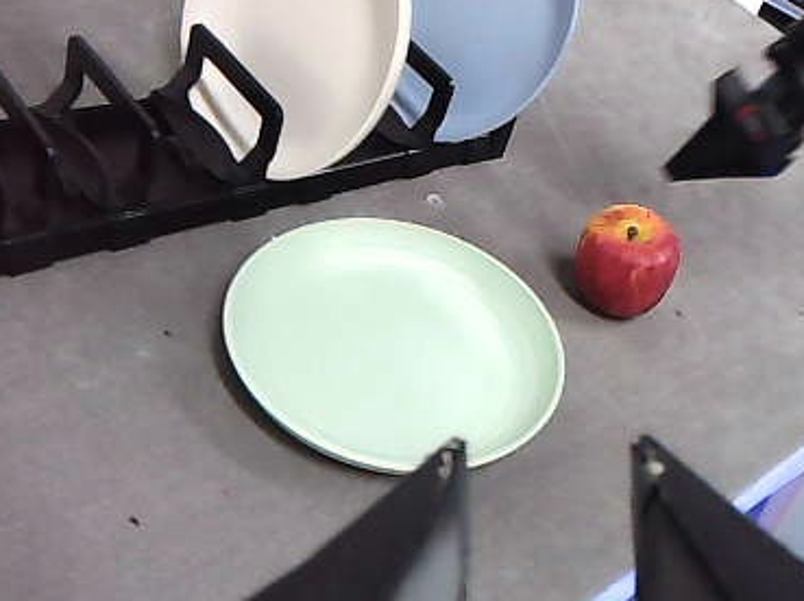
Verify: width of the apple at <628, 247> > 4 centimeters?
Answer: Yes
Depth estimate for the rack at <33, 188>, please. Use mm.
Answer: 578
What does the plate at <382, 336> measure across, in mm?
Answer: 197
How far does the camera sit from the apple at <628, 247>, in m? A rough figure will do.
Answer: 0.65
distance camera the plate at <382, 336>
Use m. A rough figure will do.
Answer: 0.59
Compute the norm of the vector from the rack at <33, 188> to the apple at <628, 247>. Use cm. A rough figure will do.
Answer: 36
